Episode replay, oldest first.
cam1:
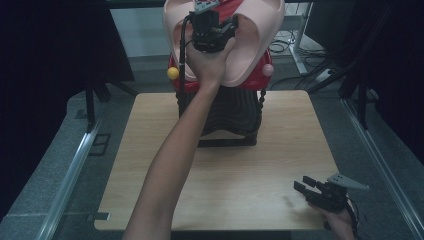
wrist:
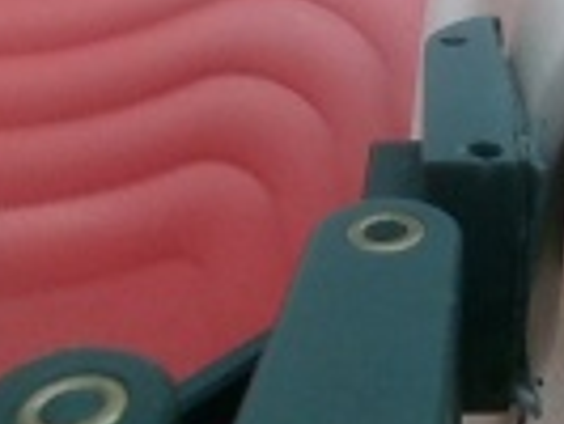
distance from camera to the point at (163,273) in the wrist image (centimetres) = 22.0
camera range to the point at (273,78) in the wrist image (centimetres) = 24.1
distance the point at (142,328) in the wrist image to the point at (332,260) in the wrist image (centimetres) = 14.4
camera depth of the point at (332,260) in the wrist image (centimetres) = 7.6
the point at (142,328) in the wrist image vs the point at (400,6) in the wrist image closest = point at (142,328) in the wrist image
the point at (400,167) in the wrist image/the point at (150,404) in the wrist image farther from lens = point at (400,167) in the wrist image
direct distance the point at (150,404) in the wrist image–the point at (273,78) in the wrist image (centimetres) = 18.2
